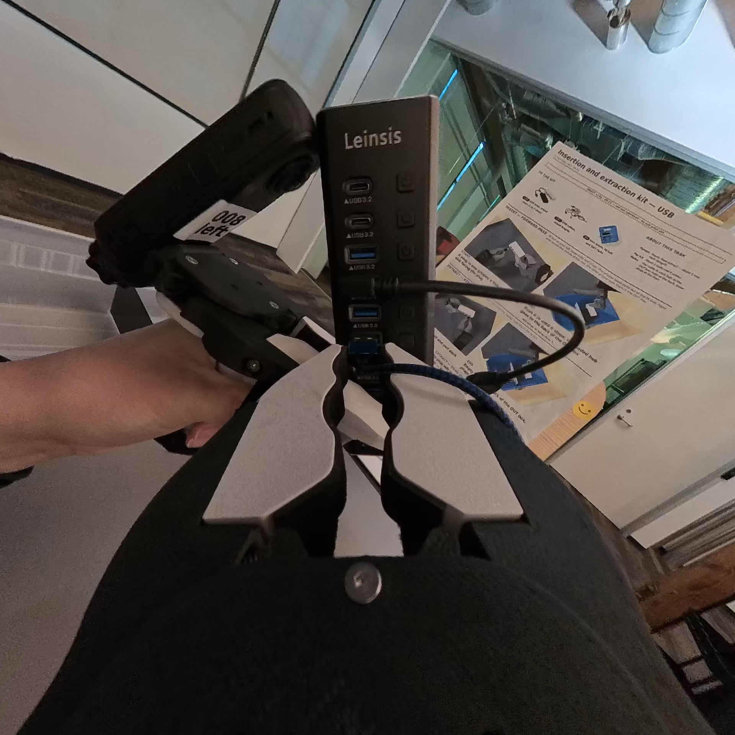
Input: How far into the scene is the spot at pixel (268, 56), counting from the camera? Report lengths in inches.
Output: 92.3 in
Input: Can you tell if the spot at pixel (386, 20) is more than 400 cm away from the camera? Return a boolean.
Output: false
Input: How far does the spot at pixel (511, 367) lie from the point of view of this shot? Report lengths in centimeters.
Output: 44.4 cm
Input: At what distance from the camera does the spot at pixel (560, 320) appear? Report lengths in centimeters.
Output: 43.2 cm
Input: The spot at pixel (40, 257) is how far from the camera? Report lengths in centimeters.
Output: 35.4 cm
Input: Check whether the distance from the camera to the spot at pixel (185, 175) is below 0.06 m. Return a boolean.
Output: false
